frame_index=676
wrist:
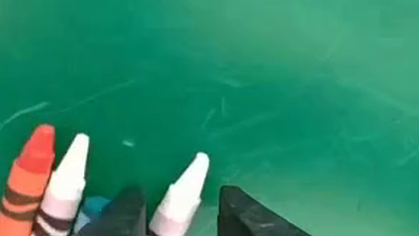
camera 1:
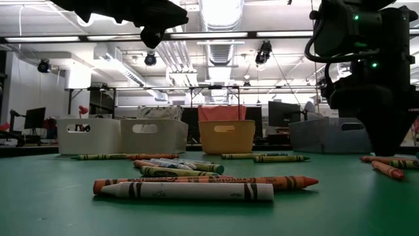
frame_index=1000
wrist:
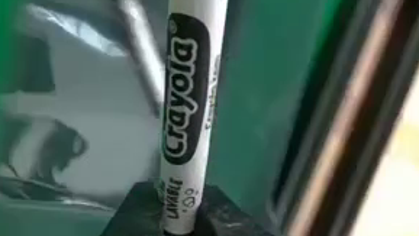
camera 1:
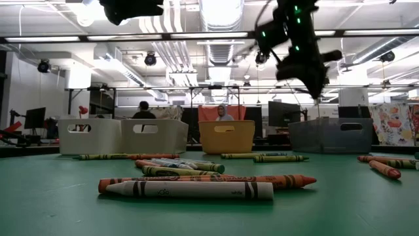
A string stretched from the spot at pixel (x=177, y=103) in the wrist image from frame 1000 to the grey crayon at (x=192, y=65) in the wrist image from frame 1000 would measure 8 mm.
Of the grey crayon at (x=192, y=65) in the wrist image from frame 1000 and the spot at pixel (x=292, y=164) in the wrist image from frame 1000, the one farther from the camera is the spot at pixel (x=292, y=164) in the wrist image from frame 1000.
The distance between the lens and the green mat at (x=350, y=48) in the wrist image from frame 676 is 112 mm.
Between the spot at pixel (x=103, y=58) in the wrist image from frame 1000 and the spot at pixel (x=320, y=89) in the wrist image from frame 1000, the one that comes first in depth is the spot at pixel (x=103, y=58) in the wrist image from frame 1000.
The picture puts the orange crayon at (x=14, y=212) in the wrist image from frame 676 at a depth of 99 mm.
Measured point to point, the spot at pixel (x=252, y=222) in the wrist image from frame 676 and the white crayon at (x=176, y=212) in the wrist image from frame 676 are 28 mm apart.
